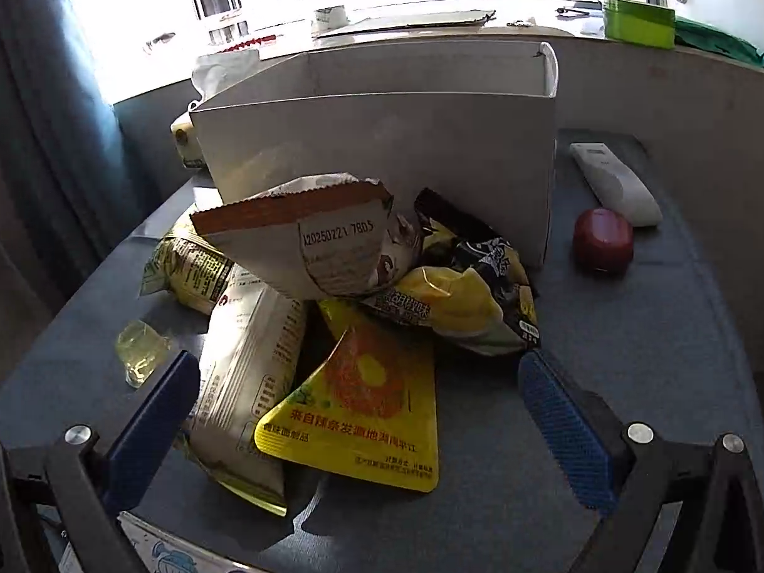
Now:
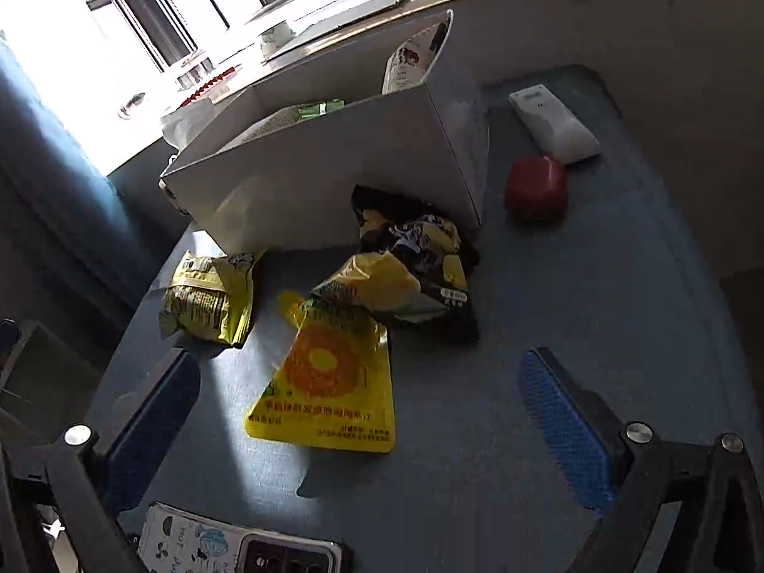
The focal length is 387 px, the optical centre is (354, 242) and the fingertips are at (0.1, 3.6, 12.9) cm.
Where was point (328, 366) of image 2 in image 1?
[377, 381]
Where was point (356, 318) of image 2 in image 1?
[409, 334]
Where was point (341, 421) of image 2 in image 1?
[385, 449]
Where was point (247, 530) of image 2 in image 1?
[233, 565]
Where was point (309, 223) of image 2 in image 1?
[349, 213]
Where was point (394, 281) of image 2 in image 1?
[477, 304]
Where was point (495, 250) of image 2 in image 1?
[555, 293]
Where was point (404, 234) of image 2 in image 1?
[487, 254]
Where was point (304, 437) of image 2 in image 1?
[339, 462]
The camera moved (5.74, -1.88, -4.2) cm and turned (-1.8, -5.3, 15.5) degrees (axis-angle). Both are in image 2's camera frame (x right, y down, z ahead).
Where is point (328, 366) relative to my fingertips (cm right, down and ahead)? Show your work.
Match in image 1: (377, 381)
Lens distortion: small
Corrected for the turn = (377, 381) rotated by (1.8, 5.3, -15.5) degrees = (447, 353)
Shift in x = 447 - 328 = 119 px
Pixels from centre = 447 - 354 = 93 px
Depth = (focal length × move right - pixels from centre × move ahead) / shift = (387 × 5.74 - 93 × (-4.2)) / 119 = (2221.38 - (-390.6)) / 119 = 2611.98 / 119 = 21.9 cm
Right of the camera ≈ -1.5 cm
Down from the camera ≈ 7.3 cm
Offset = (right, down, depth) - fingertips = (-1.5, 7.3, 21.9) - (0.1, 3.6, 12.9) = (-1.6, 3.7, 9.0) cm
Between the fingers? no
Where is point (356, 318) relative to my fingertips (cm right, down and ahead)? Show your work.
Match in image 1: (409, 334)
Lens distortion: small
Corrected for the turn = (409, 334) rotated by (1.8, 5.3, -15.5) degrees = (467, 300)
Shift in x = 467 - 356 = 111 px
Pixels from centre = 467 - 354 = 113 px
Depth = (focal length × move right - pixels from centre × move ahead) / shift = (387 × 5.74 - 113 × (-4.2)) / 111 = (2221.38 - (-474.6)) / 111 = 2695.98 / 111 = 24.3 cm
Right of the camera = (x - centre x) × depth / focal length = (356 - 354) × 24.3 / 387 = 0.1 cm
Down from the camera = (y - centre y) × depth / focal length = (318 - 242) × 24.3 / 387 = 4.8 cm
Offset = (right, down, depth) - fingertips = (0.1, 4.8, 24.3) - (0.1, 3.6, 12.9) = (0.0, 1.2, 11.4) cm
Between the fingers? no
